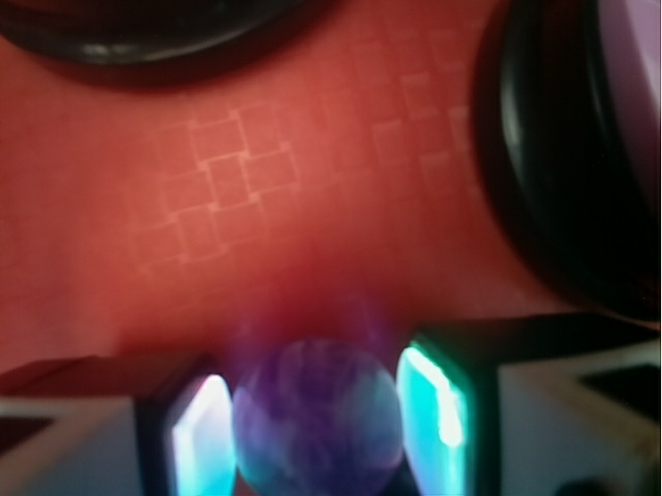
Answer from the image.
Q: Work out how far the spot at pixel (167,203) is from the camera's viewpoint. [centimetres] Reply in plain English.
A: Judging by eye, the spot at pixel (167,203) is 6.6 cm from the camera.
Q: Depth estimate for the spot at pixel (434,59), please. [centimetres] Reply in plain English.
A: From the viewpoint of this photo, the spot at pixel (434,59) is 6.7 cm away.
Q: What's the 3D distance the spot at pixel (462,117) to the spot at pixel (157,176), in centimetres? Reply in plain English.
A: The actual distance between the spot at pixel (462,117) and the spot at pixel (157,176) is close to 6.2 cm.
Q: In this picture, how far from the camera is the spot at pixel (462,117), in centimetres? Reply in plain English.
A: In camera coordinates, the spot at pixel (462,117) has a depth of 6.8 cm.
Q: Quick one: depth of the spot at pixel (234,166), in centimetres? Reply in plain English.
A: From the viewpoint of this photo, the spot at pixel (234,166) is 6.6 cm away.
